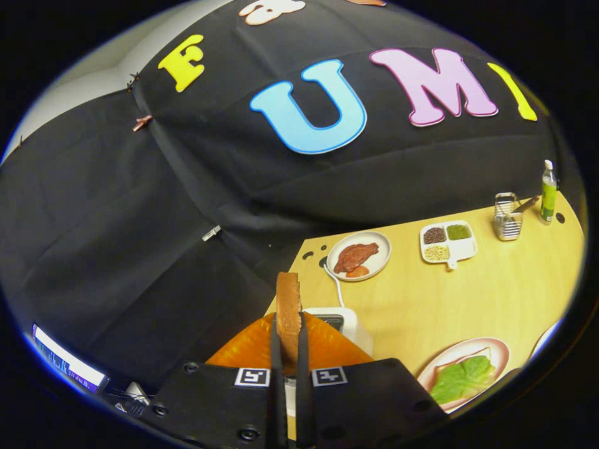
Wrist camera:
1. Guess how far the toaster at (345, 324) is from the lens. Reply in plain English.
Depth: 10.2 in.
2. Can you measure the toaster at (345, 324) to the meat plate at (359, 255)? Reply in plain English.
Close to 13.5 in.
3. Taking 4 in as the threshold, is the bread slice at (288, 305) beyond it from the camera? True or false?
True.
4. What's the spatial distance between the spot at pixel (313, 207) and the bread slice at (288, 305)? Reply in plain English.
26.3 in
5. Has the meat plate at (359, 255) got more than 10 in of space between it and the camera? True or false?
True.
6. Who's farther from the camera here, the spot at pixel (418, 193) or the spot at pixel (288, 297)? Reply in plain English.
the spot at pixel (418, 193)
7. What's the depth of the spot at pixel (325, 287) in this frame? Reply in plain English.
22.2 in or so.
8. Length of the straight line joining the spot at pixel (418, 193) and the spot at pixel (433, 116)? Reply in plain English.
roughly 11.5 in
